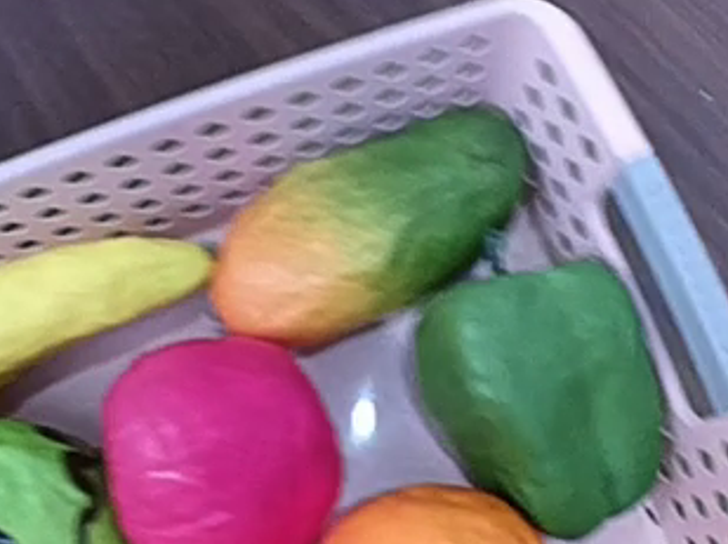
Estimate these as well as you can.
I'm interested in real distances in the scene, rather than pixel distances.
* **straight-line distance the spot at pixel (427, 177) to the spot at pixel (93, 316):** 4 inches
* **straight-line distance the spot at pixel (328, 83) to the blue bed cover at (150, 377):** Blue bed cover not visible
* **green-orange mango pixel:** (368, 224)
